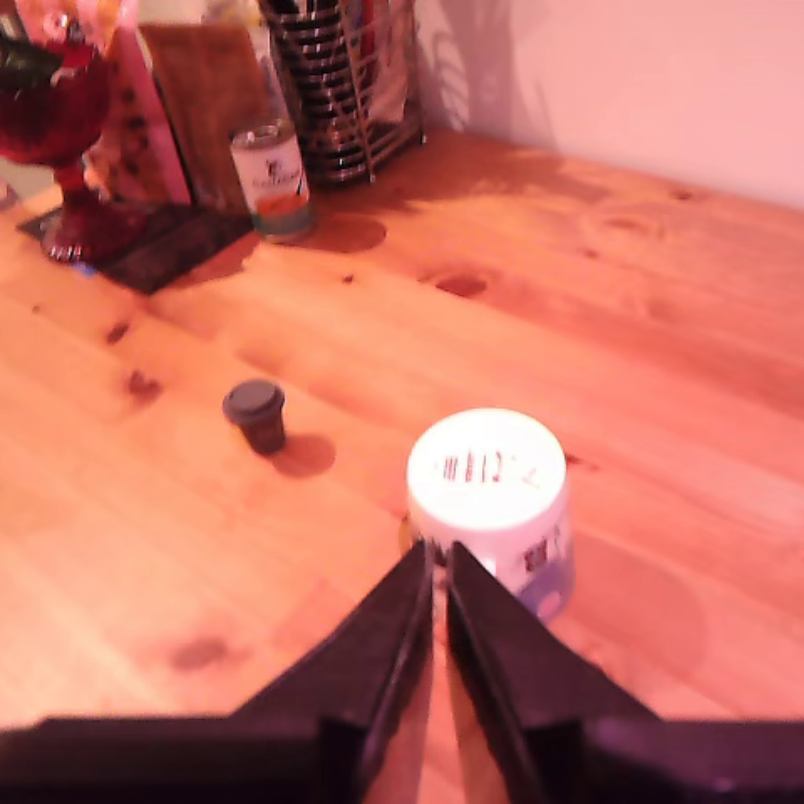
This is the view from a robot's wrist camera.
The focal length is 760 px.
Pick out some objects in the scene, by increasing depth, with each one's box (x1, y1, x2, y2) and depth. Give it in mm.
white jar: [407, 409, 575, 618], 332 mm
small black cap: [223, 380, 285, 425], 446 mm
small glass spice jar: [231, 119, 315, 243], 596 mm
brown paper bag: [139, 23, 270, 214], 618 mm
black wire basket: [260, 0, 425, 184], 648 mm

